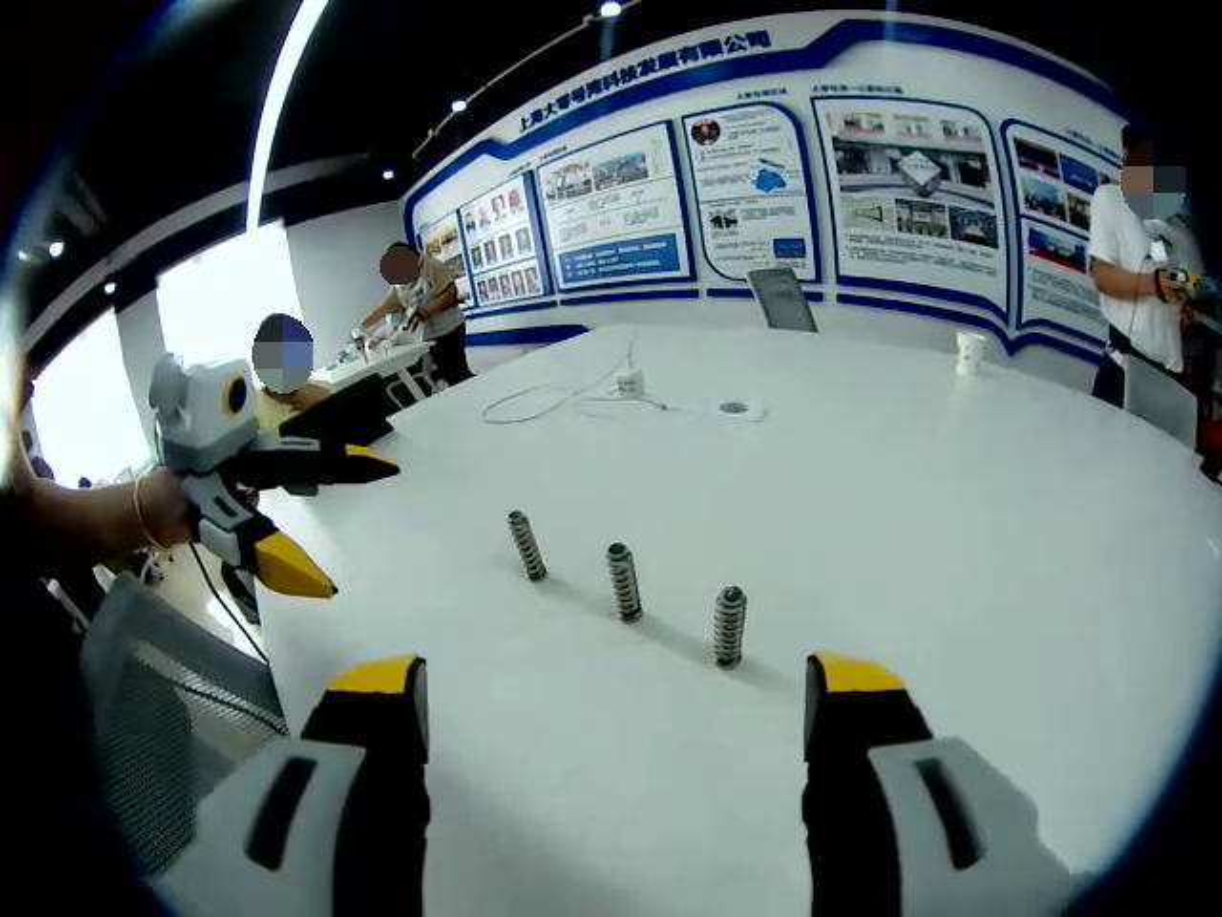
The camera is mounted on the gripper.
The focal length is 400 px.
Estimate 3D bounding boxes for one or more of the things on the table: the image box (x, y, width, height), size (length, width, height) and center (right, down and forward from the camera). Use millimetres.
- metal spring: [712, 585, 35, 84]; [15, 9, 57]; [62, 92, 192] mm
- metal spring: [607, 543, 35, 80]; [15, 8, 56]; [9, 79, 237] mm

